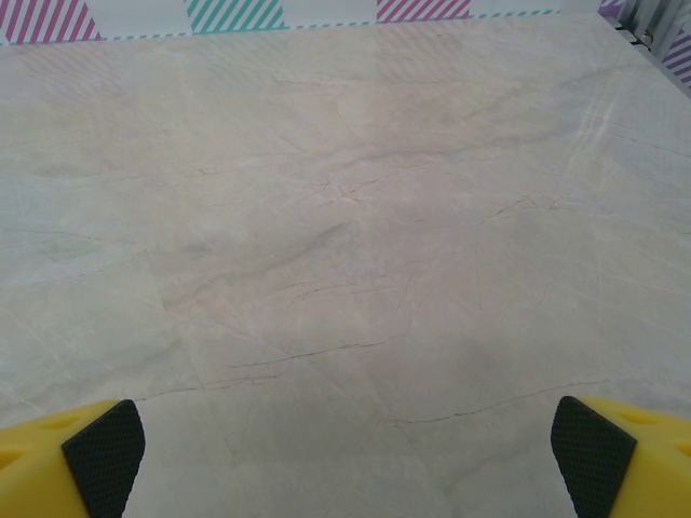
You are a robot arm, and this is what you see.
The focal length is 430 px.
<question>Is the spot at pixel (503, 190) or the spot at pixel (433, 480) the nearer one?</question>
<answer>Should be the spot at pixel (433, 480).</answer>
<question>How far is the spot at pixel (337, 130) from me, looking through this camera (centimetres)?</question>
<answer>Estimated at 27.7 centimeters.</answer>
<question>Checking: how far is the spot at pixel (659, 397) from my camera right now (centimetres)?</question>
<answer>It's roughly 15.9 centimeters from the lens.</answer>
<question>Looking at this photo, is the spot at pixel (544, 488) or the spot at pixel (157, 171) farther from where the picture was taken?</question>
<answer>The spot at pixel (157, 171) lies farther out.</answer>
